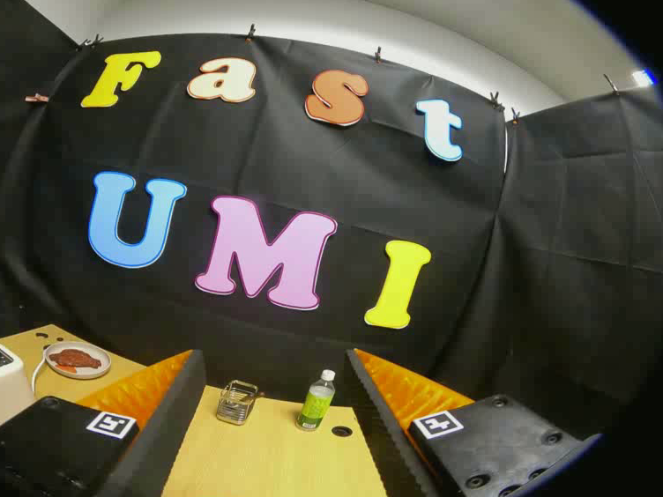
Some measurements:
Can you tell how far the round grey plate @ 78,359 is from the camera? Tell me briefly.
Depth: 50.1 centimetres.
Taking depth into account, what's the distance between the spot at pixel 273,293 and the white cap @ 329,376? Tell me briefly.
Approximately 30.7 centimetres.
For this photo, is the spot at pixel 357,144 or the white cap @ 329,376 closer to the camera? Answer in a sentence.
That would be the white cap @ 329,376.
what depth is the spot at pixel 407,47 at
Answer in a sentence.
The camera is 96.0 centimetres from the spot at pixel 407,47.
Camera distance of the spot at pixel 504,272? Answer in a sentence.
The spot at pixel 504,272 sits about 90.8 centimetres away.
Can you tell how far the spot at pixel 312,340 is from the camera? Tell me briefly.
Looks like 80.7 centimetres.
